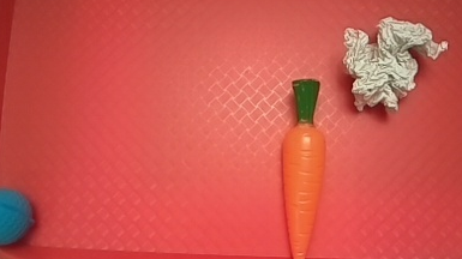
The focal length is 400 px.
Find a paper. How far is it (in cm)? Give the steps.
Location: (387, 61)
Edge pixels: (350, 74), (446, 49)
Size in pixels = √((446 - 350)² + (74 - 49)²) = 99 px
True size ≈ 7.2 cm
Distance = focal length · true size / size in pixels = 400 · 7.2 / 99 = 29.1 cm
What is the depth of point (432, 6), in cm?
30.4
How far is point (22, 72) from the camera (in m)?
0.306
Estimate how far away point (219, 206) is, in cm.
29.0
